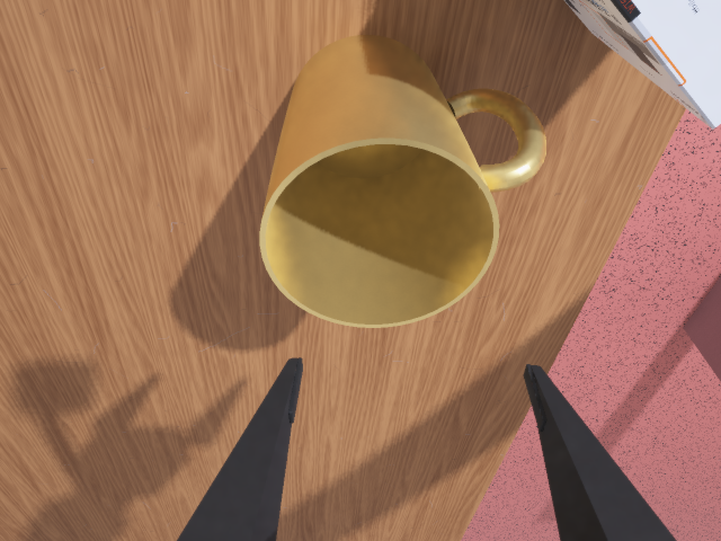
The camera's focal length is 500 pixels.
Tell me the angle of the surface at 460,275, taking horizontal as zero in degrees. 89°
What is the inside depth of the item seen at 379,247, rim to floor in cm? 10.5 cm
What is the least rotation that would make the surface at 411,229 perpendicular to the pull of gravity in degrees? 88°
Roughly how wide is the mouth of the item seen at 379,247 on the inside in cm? 7.8 cm
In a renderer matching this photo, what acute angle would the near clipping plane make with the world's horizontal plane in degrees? 41°
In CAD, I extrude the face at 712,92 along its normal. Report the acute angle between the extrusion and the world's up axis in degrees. 0°
